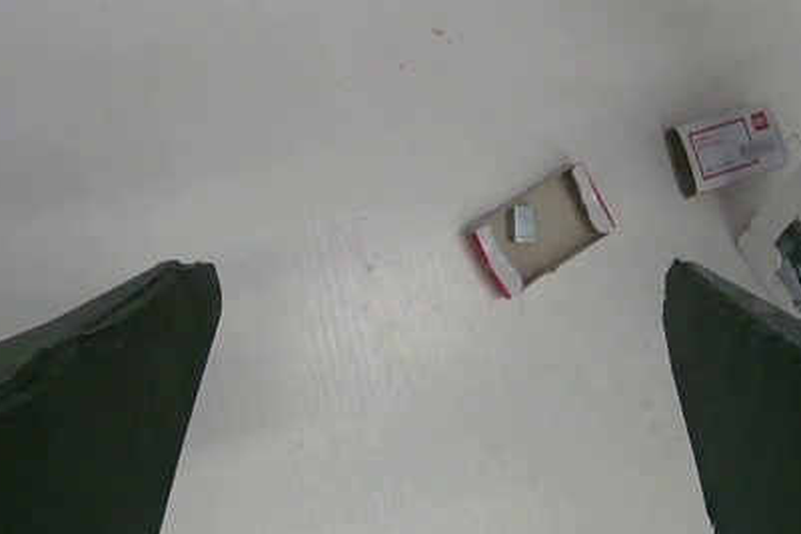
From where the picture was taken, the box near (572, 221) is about 0.404 m away.
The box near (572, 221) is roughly 0.041 m across.
